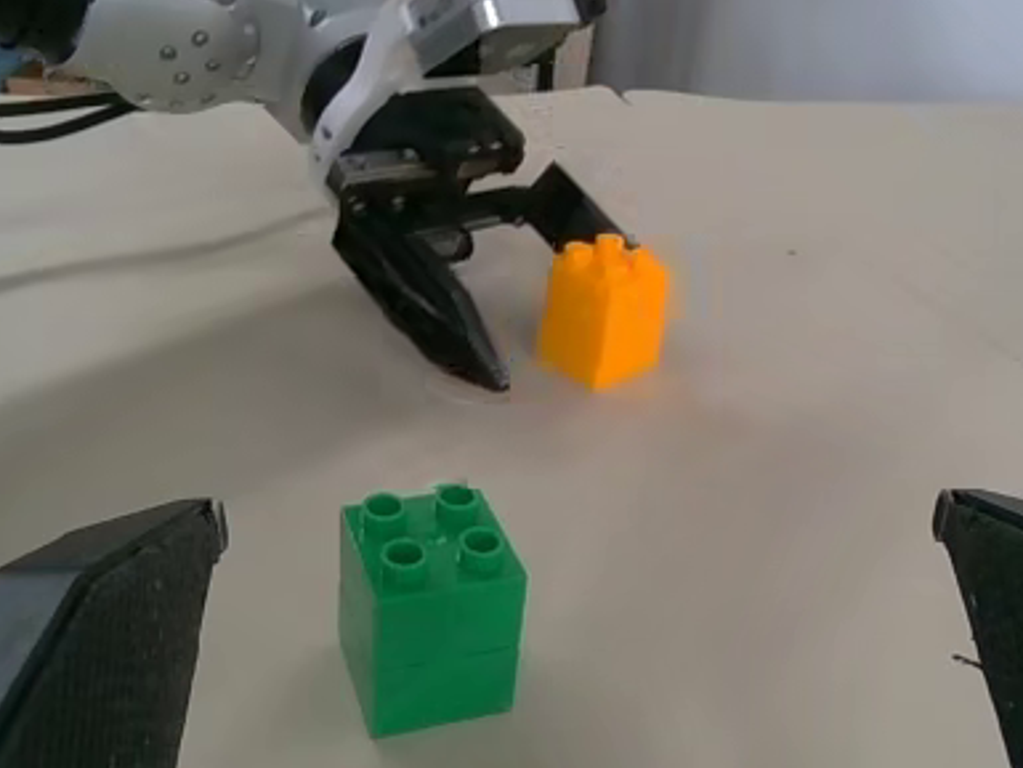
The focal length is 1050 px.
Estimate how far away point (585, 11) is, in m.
0.330
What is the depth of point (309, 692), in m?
0.229
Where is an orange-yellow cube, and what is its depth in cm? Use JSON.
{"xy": [609, 288], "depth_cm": 33.6}
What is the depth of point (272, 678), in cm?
23.1
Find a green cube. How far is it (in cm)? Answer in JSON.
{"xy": [431, 572], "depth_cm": 20.8}
